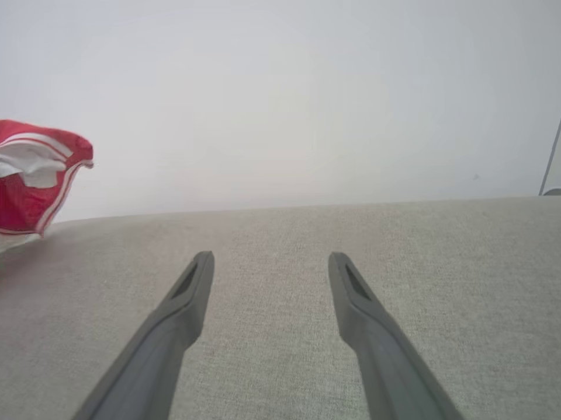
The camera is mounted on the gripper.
What's the distance from my viewpoint to pixel (204, 394)? Say it as you would aloud.
Eighteen centimetres.
What distance separates pixel (549, 137) from the camera? Say it as you would aloud.
Forty-four centimetres.
Which is closer: pixel (270, 215), pixel (101, 290)?
Pixel (101, 290).
Range to pixel (429, 60)? Say it as you would aloud.
Forty-two centimetres.
Camera distance of pixel (220, 121)? Say it as you would aloud.
Fifty-two centimetres.
